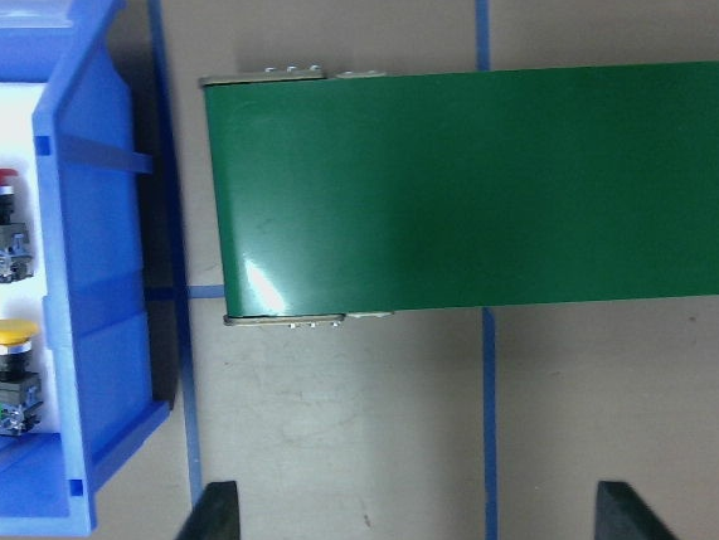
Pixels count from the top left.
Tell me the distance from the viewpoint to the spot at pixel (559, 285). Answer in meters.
about 0.381 m
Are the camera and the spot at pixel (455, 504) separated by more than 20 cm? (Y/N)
Y
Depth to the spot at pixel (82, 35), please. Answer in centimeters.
about 35.8 cm
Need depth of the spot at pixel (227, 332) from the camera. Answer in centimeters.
about 46.2 cm
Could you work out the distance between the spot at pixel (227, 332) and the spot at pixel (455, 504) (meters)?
about 0.232 m
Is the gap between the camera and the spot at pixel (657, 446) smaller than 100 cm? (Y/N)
Y
